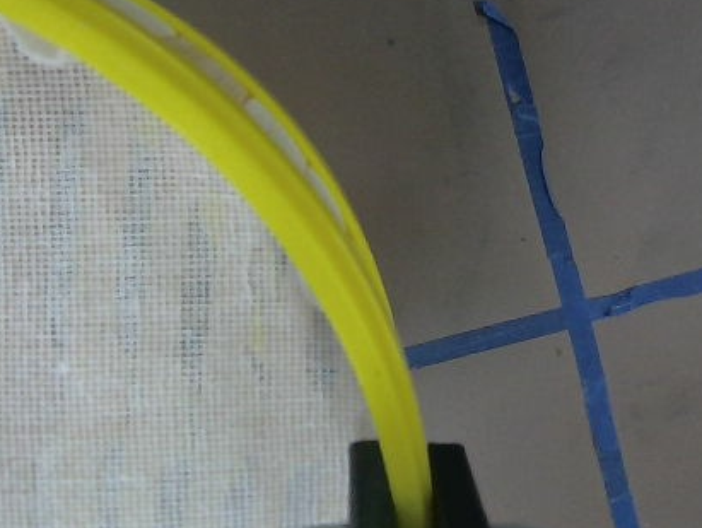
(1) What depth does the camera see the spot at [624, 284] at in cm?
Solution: About 32.5 cm.
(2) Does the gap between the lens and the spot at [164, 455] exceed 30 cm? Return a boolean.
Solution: False
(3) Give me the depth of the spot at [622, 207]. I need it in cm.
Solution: Around 31.7 cm.
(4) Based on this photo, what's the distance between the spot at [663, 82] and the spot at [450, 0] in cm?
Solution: Just about 8.9 cm.
